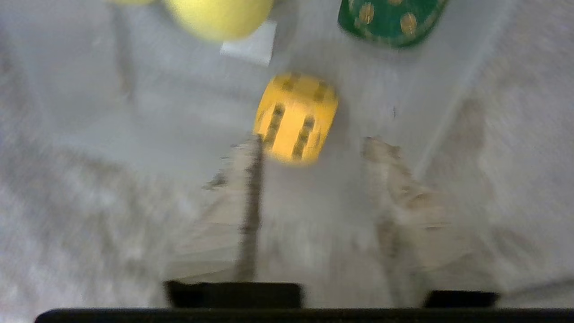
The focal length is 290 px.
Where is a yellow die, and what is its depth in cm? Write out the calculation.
Location: (295, 116)
Endpoints: (259, 105), (329, 131)
Size in the image = √((329 - 259)² + (131 - 105)²) = 75 px
True size ≈ 5.3 cm
Distance = focal length · true size / size in the image = 290 · 5.3 / 75 = 20.5 cm
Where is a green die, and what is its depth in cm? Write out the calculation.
Location: (390, 22)
Endpoints: (339, 24), (436, 24)
Size in the image = 436 - 339 = 97 px
True size ≈ 5.3 cm
Distance = focal length · true size / size in the image = 290 · 5.3 / 97 = 15.8 cm
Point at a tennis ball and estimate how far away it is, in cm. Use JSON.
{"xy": [220, 15], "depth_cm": 17.4}
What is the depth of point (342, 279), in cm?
34.4
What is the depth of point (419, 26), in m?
0.157
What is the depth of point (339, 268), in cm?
33.6
